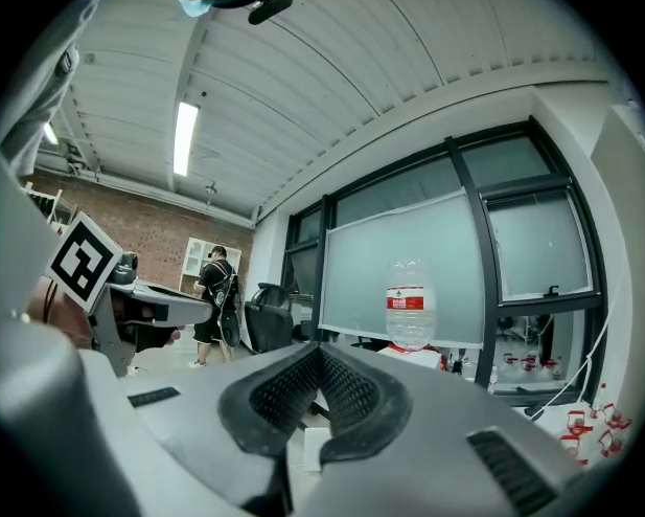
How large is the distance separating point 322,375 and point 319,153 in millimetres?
2193

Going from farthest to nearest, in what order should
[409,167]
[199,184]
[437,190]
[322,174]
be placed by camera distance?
[199,184], [322,174], [409,167], [437,190]

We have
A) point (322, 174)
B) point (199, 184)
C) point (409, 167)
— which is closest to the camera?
point (409, 167)

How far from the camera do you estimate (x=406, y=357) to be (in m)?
0.564

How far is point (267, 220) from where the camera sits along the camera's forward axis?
293.8 centimetres

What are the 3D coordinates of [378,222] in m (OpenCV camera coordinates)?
(0.574, -0.369, 1.533)

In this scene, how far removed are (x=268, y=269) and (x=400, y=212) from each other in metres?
1.990

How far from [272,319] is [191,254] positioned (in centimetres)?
248.6

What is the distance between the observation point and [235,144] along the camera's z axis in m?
1.564

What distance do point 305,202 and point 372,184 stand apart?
3.554ft

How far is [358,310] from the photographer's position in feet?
4.884

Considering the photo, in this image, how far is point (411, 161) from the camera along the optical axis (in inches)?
53.52

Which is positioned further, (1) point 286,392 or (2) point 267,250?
(2) point 267,250

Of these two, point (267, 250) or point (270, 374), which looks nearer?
point (270, 374)

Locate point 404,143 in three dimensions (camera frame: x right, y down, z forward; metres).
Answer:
(0.787, -1.117, 1.243)

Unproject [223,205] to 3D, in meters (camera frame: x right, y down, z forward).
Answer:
(-2.056, -1.108, 2.881)

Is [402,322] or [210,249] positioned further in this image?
[210,249]

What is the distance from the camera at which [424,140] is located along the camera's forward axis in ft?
3.760

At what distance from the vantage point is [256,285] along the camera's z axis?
259.2 cm

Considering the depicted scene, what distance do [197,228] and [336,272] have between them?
8.973 ft

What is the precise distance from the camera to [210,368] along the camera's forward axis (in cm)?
6.1

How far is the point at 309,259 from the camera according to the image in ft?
7.405

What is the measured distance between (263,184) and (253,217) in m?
0.837
